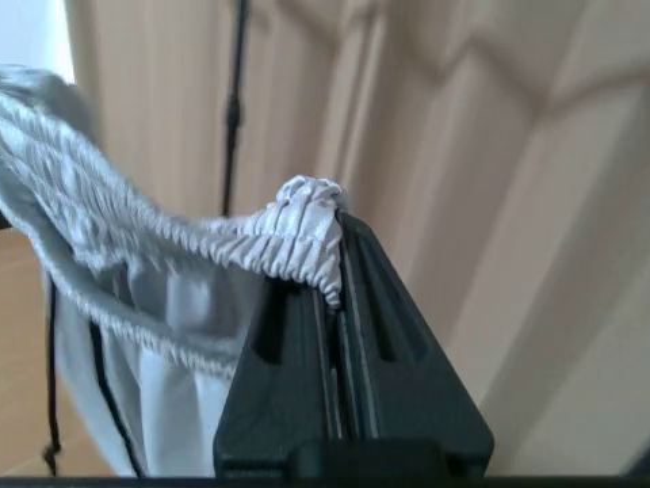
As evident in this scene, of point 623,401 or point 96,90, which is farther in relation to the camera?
point 96,90

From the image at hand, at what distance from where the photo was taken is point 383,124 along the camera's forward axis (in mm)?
705

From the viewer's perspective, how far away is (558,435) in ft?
2.58

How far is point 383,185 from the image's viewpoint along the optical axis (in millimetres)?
756

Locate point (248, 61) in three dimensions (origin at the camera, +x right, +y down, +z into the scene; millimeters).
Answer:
(-146, -346, 824)

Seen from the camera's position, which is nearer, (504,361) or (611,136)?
(611,136)

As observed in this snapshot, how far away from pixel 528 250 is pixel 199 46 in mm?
693

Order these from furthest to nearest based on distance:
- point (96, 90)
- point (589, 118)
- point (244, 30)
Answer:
point (96, 90), point (244, 30), point (589, 118)

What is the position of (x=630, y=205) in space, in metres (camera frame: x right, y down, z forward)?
(0.398, -0.051, 0.603)

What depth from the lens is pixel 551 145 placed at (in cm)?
60.5

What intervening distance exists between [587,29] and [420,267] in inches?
16.67

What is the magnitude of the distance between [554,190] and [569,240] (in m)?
0.08

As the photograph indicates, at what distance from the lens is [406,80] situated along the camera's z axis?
660mm

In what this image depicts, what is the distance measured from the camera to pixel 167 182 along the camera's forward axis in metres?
1.13

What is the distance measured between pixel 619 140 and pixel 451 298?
325 mm

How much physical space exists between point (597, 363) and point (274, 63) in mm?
716

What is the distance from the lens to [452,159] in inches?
27.52

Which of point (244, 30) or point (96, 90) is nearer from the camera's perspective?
point (244, 30)

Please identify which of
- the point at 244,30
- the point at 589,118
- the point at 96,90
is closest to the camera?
the point at 589,118

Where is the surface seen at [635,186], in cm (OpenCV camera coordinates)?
(39.8, -7.4, 59.2)

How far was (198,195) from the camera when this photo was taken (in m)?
1.07

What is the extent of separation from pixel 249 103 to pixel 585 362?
2.389 feet

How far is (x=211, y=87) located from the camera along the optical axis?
35.32 inches
